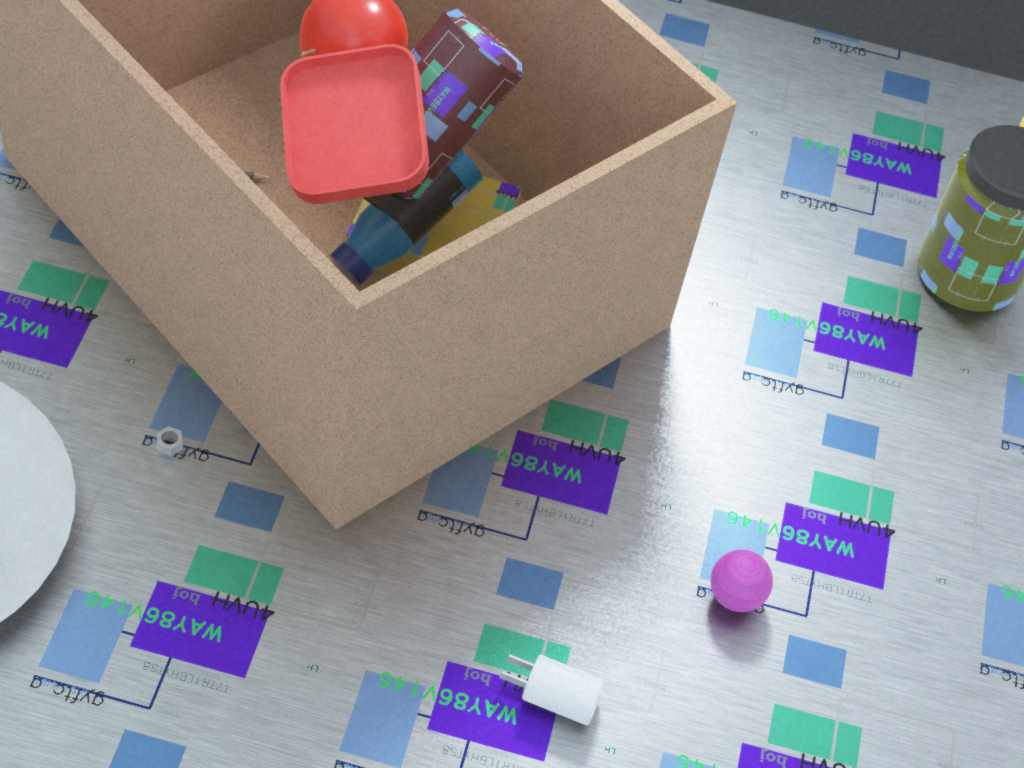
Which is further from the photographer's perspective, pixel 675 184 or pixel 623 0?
pixel 623 0

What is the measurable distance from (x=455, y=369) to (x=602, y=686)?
214 millimetres

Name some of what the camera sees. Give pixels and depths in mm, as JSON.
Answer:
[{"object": "plug", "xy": [558, 688], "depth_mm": 1134}, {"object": "nut", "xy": [168, 435], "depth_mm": 1238}]

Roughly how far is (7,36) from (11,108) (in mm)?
71

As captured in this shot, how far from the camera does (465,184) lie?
1.30 meters

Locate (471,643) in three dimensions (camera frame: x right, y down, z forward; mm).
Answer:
(-25, 161, 1174)

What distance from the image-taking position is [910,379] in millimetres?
1352

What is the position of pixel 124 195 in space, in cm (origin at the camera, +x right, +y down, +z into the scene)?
(-25.2, -12.3, 123.0)

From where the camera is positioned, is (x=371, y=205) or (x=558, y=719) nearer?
(x=558, y=719)

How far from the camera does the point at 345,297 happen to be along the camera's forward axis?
1.05 m

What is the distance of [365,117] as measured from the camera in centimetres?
120.5

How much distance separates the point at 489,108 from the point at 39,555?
40.2 centimetres

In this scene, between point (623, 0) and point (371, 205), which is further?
point (623, 0)

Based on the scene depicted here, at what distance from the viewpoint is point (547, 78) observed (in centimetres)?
131.6

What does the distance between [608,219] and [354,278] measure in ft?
0.68

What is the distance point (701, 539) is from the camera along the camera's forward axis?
1.24m

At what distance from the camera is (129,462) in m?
1.23

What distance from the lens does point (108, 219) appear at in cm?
127.2
